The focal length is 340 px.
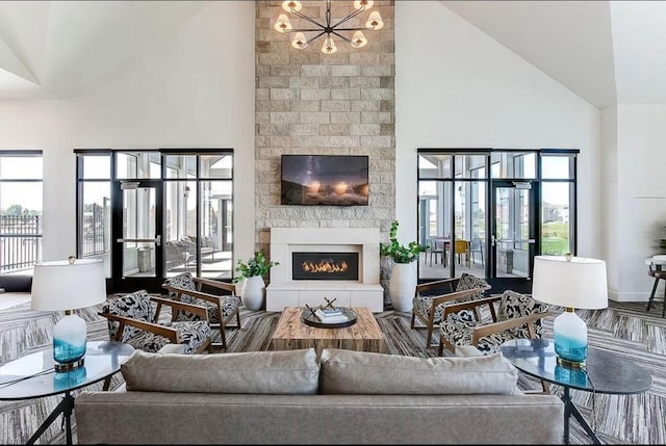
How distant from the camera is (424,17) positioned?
18.9 ft

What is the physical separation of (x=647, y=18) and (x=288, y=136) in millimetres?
4970

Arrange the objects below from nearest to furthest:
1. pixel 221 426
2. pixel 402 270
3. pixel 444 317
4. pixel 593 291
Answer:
pixel 221 426
pixel 593 291
pixel 444 317
pixel 402 270

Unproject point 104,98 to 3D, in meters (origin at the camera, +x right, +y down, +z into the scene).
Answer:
(-3.90, -2.13, 5.74)

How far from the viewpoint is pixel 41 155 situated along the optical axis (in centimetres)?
585

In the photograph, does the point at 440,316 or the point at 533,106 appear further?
the point at 533,106

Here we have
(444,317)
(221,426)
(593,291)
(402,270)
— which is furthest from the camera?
(402,270)

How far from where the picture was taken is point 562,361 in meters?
2.04

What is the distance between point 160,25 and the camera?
546 cm

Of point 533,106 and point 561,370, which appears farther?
point 533,106

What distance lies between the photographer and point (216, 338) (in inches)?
151

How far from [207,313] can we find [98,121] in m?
4.60

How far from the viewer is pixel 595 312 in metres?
4.88

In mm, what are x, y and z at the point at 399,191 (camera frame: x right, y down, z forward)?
(1136, -537, 5773)

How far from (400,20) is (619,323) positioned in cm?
564

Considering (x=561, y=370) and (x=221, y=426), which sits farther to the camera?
(x=561, y=370)

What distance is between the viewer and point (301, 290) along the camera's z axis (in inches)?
200

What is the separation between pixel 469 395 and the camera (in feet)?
4.36

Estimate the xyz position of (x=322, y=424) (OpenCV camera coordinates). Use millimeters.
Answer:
(-40, 743, 1235)

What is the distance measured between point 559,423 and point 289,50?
578 centimetres

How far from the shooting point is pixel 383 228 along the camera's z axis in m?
5.60

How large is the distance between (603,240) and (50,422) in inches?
293

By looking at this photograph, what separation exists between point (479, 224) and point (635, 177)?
2.54 metres
